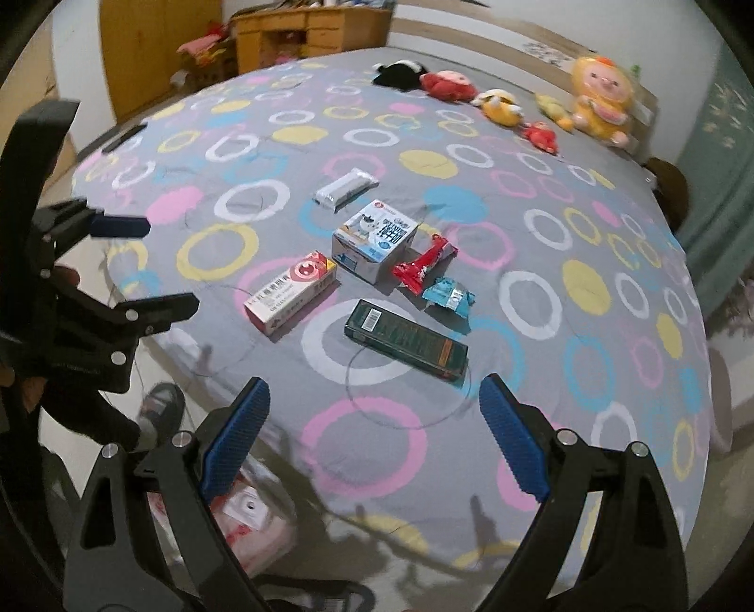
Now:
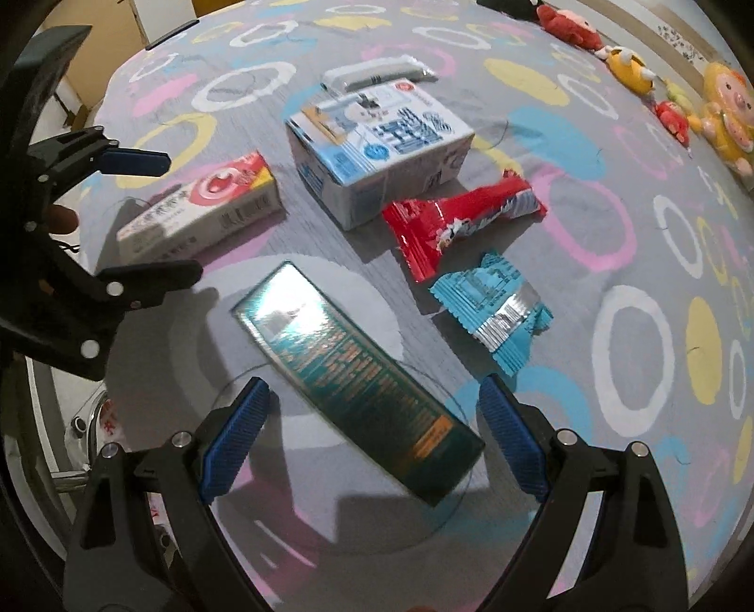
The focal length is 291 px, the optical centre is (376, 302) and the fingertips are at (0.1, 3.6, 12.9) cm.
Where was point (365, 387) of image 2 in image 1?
[415, 336]
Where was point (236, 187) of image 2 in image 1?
[318, 270]
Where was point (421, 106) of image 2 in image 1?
[391, 216]
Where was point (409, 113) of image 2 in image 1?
[388, 222]
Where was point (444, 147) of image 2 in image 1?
[408, 236]
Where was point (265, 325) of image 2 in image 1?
[365, 325]
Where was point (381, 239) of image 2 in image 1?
[389, 284]
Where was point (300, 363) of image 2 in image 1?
[387, 335]
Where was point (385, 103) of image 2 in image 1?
[375, 218]
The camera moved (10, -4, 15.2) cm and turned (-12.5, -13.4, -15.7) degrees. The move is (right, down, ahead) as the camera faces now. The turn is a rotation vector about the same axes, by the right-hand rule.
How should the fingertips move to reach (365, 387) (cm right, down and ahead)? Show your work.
Match in image 1: (415, 336)
Lens distortion: small
Corrected for the turn = (415, 336) rotated by (12.5, 13.4, 15.7) degrees = (484, 292)
Shift in x = 484 - 365 = 119 px
Pixels from centre = 484 - 376 = 108 px
Depth = (focal length × move right - pixels from centre × move ahead) / shift = (291 × 10 - 108 × 15.2) / 119 = (2910 - 1641.6) / 119 = 1268.4 / 119 = 10.7 cm
Right of the camera = (x - centre x) × depth / focal length = (365 - 376) × 10.7 / 291 = -0.4 cm
Down from the camera = (y - centre y) × depth / focal length = (387 - 302) × 10.7 / 291 = 3.1 cm
From the fingertips = (right, down, depth) - fingertips = (-0.4, 3.1, 10.7) - (0.1, 3.6, 12.9) = (-0.5, -0.5, -2.2) cm
If I closed now, would that point be between the fingertips? yes
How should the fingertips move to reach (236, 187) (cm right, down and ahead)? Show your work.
Match in image 1: (318, 270)
Lens distortion: too large to triangulate
Depth by eye ≈ 13.0 cm
Right of the camera ≈ -7.3 cm
Down from the camera ≈ -6.0 cm
From the fingertips = (right, down, depth) - fingertips = (-7.3, -6.0, 13.0) - (0.1, 3.6, 12.9) = (-7.4, -9.6, 0.1) cm
If I closed now, would that point be between the fingertips? no
